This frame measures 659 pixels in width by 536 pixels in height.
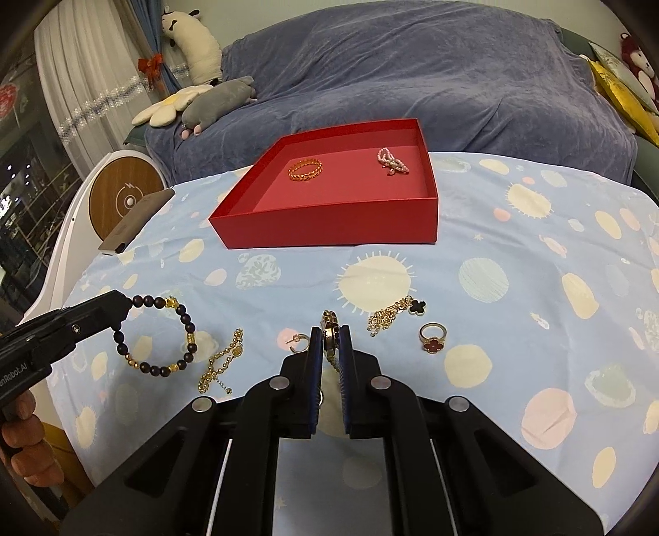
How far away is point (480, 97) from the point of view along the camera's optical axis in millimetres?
571

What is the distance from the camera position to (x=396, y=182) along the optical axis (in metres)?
0.30

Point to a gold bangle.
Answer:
(304, 170)

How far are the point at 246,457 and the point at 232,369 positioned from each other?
0.16 m

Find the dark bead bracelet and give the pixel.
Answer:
(154, 336)

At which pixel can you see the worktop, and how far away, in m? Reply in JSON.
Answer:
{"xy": [515, 256], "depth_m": 0.191}

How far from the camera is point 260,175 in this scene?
358 mm

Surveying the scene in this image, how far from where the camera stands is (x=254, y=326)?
210 mm

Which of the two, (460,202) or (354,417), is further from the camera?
(460,202)

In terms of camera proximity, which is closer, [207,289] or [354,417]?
[354,417]

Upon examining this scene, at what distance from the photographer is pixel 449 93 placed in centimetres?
60.4

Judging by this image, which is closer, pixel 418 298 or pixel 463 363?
pixel 463 363

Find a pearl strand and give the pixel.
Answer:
(391, 162)

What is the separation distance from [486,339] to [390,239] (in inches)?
4.88

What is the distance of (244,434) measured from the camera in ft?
0.18

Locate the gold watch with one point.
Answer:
(329, 326)

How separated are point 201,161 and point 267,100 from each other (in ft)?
1.46

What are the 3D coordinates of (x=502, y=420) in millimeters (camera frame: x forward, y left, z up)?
(112, -111, -98)

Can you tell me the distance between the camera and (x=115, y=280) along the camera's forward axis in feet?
1.08

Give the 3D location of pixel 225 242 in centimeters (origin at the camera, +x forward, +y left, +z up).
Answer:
(28.7, 12.5, 3.0)

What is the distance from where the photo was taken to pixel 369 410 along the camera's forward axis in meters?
0.07

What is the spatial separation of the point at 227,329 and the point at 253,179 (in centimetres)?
22.5
